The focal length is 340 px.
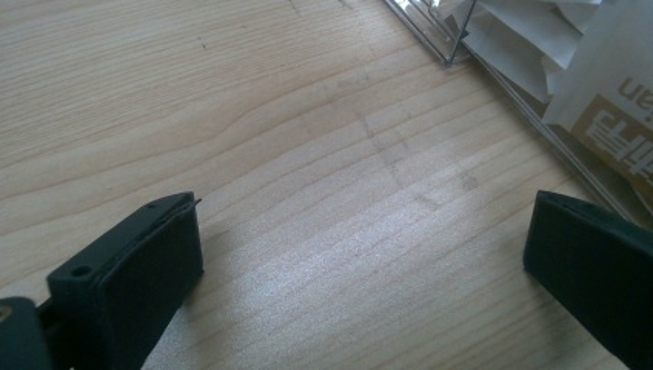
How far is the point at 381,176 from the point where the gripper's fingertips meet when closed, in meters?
0.015

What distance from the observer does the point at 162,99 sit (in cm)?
13.0

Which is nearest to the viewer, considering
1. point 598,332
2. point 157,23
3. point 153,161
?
point 598,332

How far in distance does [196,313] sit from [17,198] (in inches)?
2.98

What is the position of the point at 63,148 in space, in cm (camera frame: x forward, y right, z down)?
(12.0, -9.5, -1.3)

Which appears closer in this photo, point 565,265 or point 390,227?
point 565,265

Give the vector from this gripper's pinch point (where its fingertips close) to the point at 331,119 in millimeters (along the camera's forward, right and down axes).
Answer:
(13, -8, -32)

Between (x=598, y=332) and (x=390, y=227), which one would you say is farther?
(x=390, y=227)

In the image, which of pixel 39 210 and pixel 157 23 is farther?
pixel 157 23

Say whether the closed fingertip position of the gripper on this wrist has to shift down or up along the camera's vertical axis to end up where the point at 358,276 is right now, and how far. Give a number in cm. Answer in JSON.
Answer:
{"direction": "down", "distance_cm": 2.1}

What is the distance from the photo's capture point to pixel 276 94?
0.430 feet

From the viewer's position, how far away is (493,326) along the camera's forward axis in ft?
0.323

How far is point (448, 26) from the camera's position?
5.58 inches

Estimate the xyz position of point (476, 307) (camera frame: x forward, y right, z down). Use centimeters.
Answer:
(10.0, 4.5, 3.7)

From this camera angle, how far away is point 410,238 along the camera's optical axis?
10.9cm

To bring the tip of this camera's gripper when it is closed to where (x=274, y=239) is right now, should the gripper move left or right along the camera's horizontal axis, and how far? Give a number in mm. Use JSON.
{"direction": "left", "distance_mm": 26}

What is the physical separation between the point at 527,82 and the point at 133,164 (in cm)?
14.6

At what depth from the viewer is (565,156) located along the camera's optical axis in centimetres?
11.9

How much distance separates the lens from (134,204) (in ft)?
0.369

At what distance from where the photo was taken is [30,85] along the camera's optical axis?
0.431 feet

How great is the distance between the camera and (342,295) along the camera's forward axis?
102 millimetres

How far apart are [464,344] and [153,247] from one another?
0.087 metres

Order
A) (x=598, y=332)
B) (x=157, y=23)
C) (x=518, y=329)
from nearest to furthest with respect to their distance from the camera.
(x=598, y=332) → (x=518, y=329) → (x=157, y=23)

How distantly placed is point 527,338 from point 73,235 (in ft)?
0.475

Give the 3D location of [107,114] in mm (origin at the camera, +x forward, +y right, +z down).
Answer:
(126, -84, -27)

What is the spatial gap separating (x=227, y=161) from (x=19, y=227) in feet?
0.229
